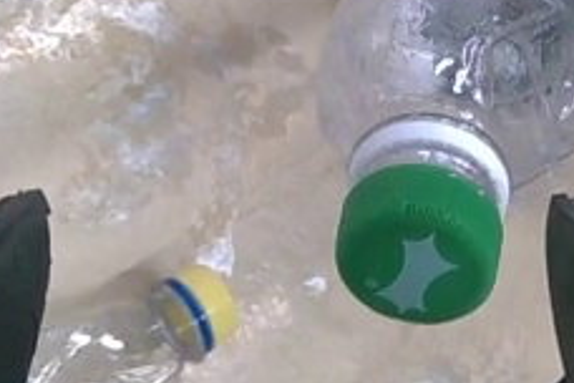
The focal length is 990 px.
Looking at a transparency of this image from the side where it reads correctly, is the green cap near (419,230) to the left or right?
=> right
Which side edge of the image, left or right, would the green cap near (419,230) reach first if pushed sideways along the shortest route out?
=> right
